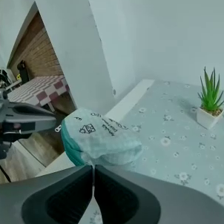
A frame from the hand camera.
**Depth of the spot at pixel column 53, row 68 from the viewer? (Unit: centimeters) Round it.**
About 113 centimeters from the camera.

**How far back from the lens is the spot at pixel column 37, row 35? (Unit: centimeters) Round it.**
91 centimeters from the camera.

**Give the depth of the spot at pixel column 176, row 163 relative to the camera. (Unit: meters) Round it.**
That's 0.20 meters.

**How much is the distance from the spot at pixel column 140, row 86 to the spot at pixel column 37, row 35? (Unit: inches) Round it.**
Close to 50 inches.

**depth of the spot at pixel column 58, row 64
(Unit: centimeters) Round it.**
Roughly 102 centimeters.

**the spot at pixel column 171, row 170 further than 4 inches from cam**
Yes.

